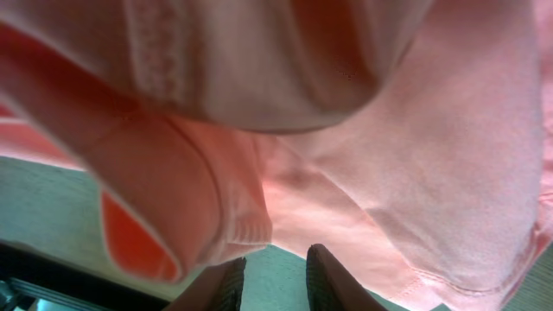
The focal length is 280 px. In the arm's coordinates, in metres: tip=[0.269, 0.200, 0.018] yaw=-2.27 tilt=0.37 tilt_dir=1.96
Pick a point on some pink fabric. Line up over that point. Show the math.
Pink fabric: pixel (327, 181)
Spot straight below the gripper: (284, 205)
Offset right in the image ≈ 0.015 m
Offset up in the image ≈ 0.016 m
Image right, in the arm's axes = (cos(yaw), sin(yaw)) = (cos(-2.27), sin(-2.27)) = (-0.644, -0.765)
Image up, in the arm's axes = (-sin(yaw), cos(yaw)) = (0.765, -0.644)
Move = offset right · image right + offset up · image up = 0.015 · (-0.644, -0.765) + 0.016 · (0.765, -0.644) = (0.003, -0.022) m
Target = tip + move = (0.269, 0.200) + (0.003, -0.022) = (0.272, 0.178) m
Distance to move = √(0.003² + (-0.022)²) = 0.022 m
Already lined up (within 0.02 m)? 0.022 ≥ 0.02, so no
